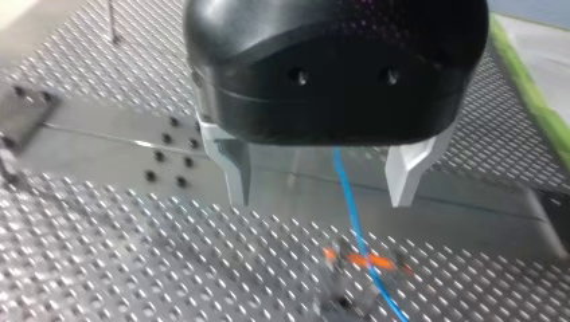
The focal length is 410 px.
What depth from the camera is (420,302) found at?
0.368 metres

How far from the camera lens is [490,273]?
1.342ft

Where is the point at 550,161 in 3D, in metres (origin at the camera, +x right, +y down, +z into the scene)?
(0.366, -0.012, 0.573)

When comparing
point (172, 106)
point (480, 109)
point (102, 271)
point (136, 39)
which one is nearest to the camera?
point (102, 271)

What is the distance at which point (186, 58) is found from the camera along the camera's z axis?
0.579 m

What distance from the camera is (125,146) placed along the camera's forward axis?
0.437 meters

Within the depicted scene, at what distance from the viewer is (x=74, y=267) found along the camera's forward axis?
0.331 m

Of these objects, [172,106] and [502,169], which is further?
[502,169]

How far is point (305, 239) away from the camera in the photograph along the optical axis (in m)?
0.395

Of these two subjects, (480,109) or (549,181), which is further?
(480,109)

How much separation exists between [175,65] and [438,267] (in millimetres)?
418

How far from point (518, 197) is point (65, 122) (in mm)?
533

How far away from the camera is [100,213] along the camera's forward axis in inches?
14.65

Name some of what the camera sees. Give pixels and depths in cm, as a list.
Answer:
- blurred orange fitting [369, 262]: 38.7 cm

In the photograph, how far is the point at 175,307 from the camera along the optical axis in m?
0.324

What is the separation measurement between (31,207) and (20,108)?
142 mm

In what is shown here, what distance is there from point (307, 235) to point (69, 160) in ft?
0.814

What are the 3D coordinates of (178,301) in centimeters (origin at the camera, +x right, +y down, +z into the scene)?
(-8.8, 10.5, 32.8)
